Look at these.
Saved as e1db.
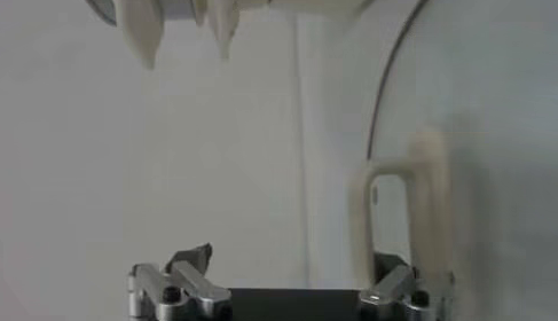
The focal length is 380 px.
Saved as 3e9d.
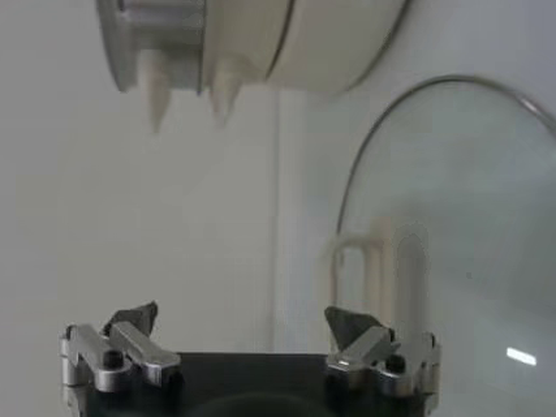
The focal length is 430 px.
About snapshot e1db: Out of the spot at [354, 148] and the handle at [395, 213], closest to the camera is the handle at [395, 213].
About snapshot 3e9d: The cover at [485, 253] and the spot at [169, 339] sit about 543 mm from each other.
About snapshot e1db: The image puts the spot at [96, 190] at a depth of 573 mm.
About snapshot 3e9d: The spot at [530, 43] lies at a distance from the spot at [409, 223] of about 139 mm.
